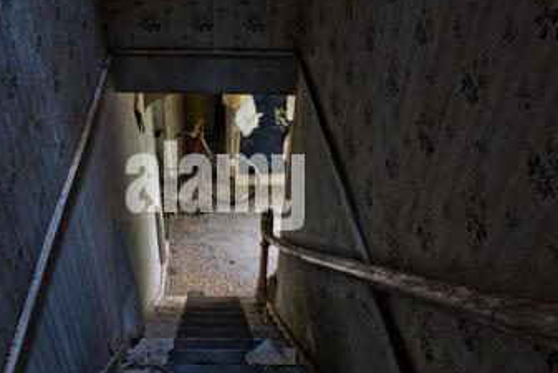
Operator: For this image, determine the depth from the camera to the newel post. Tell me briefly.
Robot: 4.34 metres or so.
